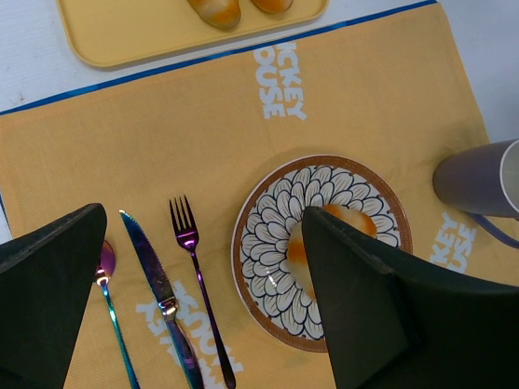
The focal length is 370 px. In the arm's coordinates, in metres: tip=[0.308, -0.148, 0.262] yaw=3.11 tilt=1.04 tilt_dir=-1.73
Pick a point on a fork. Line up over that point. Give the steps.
Fork: pixel (182, 219)
Going straight down, the gripper lands at: (163, 218)
Offset right in the picture: about 0.020 m
Offset up in the picture: about 0.000 m
Picture right, in the arm's axes = (cos(yaw), sin(yaw)) = (cos(3.11), sin(3.11)) = (-1.000, 0.032)
Picture up, in the arm's axes = (-sin(yaw), cos(yaw)) = (-0.032, -1.000)
Move = offset right * picture right + offset up * picture up = 0.020 * (-1.000, 0.032) + 0.000 * (-0.032, -1.000) = (-0.020, 0.001) m
New position = tip + move = (0.308, -0.148) + (-0.020, 0.001) = (0.288, -0.147) m
Length of the move = sqrt((-0.020)^2 + 0.001^2) = 0.02002 m
Lined up before the move (within 0.02 m)? 0.02002 >= 0.02, so no
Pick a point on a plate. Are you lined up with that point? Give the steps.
Plate: pixel (319, 180)
Going straight down, the gripper lands at: (163, 218)
Offset right in the picture: about 0.171 m
Offset up in the picture: about 0.043 m
Picture right, in the arm's axes = (cos(yaw), sin(yaw)) = (cos(3.11), sin(3.11)) = (-1.000, 0.032)
Picture up, in the arm's axes = (-sin(yaw), cos(yaw)) = (-0.032, -1.000)
Move = offset right * picture right + offset up * picture up = 0.171 * (-1.000, 0.032) + 0.043 * (-0.032, -1.000) = (-0.172, -0.038) m
New position = tip + move = (0.308, -0.148) + (-0.172, -0.038) = (0.136, -0.186) m
Length of the move = sqrt((-0.172)^2 + (-0.038)^2) = 0.176 m
Lined up (within 0.02 m)? 0.176 >= 0.02, so no
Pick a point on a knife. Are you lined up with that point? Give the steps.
Knife: pixel (157, 279)
Going straight down, the gripper lands at: (163, 218)
Offset right in the picture: about -0.004 m
Offset up in the picture: about -0.063 m
Picture right, in the arm's axes = (cos(yaw), sin(yaw)) = (cos(3.11), sin(3.11)) = (-1.000, 0.032)
Picture up, in the arm's axes = (-sin(yaw), cos(yaw)) = (-0.032, -1.000)
Move = offset right * picture right + offset up * picture up = -0.004 * (-1.000, 0.032) + (-0.063) * (-0.032, -1.000) = (0.006, 0.063) m
New position = tip + move = (0.308, -0.148) + (0.006, 0.063) = (0.314, -0.085) m
Length of the move = sqrt(0.006^2 + 0.063^2) = 0.063 m
Lined up (within 0.02 m)? 0.063 >= 0.02, so no
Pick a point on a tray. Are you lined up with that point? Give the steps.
Tray: pixel (124, 17)
Going straight down, the gripper lands at: (163, 218)
Offset right in the picture: about -0.049 m
Offset up in the picture: about 0.217 m
Picture right, in the arm's axes = (cos(yaw), sin(yaw)) = (cos(3.11), sin(3.11)) = (-1.000, 0.032)
Picture up, in the arm's axes = (-sin(yaw), cos(yaw)) = (-0.032, -1.000)
Move = offset right * picture right + offset up * picture up = -0.049 * (-1.000, 0.032) + 0.217 * (-0.032, -1.000) = (0.042, -0.219) m
New position = tip + move = (0.308, -0.148) + (0.042, -0.219) = (0.350, -0.367) m
Length of the move = sqrt(0.042^2 + (-0.219)^2) = 0.223 m
Lined up (within 0.02 m)? 0.223 >= 0.02, so no
